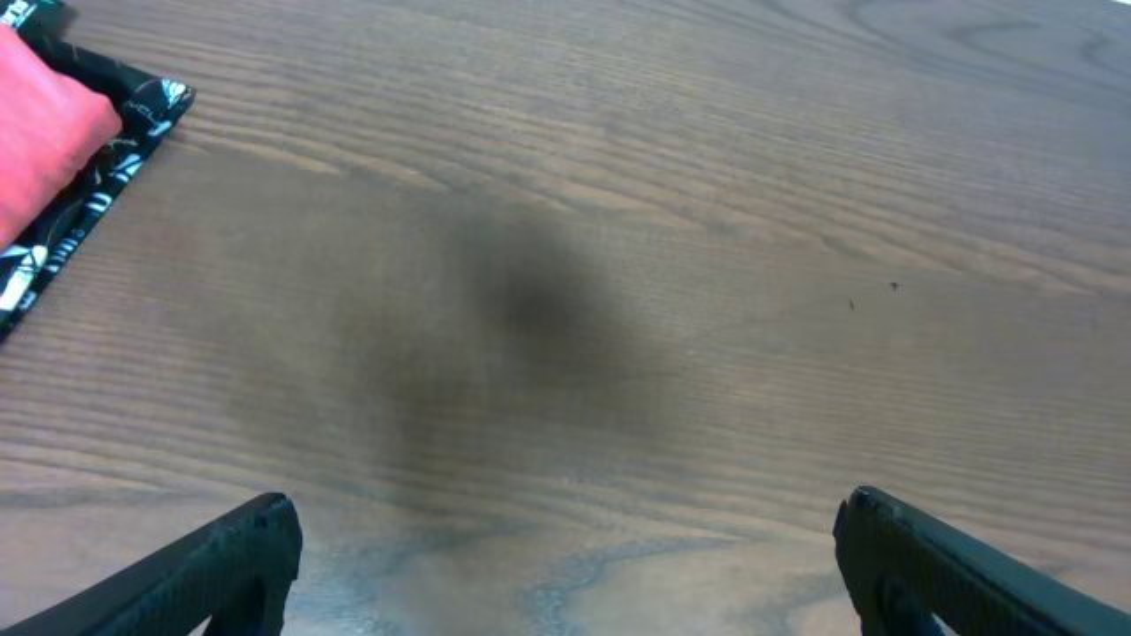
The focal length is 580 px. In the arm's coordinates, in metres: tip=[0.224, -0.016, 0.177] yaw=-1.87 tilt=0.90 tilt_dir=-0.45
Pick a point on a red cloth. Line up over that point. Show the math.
Red cloth: at (60, 121)
Where the gripper would land: (485, 558)
Offset right in the picture ≈ -0.200 m
Offset up in the picture ≈ 0.169 m
Picture right, in the arm's axes = (cos(yaw), sin(yaw)) = (cos(-1.87), sin(-1.87)) = (-0.295, -0.956)
Picture up, in the arm's axes = (-sin(yaw), cos(yaw)) = (0.956, -0.295)
Move = offset right × picture right + offset up × picture up = -0.200 × (-0.295, -0.956) + 0.169 × (0.956, -0.295) = (0.221, 0.141) m
New position = tip + move = (0.224, -0.016) + (0.221, 0.141) = (0.445, 0.125) m
Distance to move = √(0.221² + 0.141²) = 0.262 m
Lined up already (within 0.02 m)? 0.262 ≥ 0.02, so no
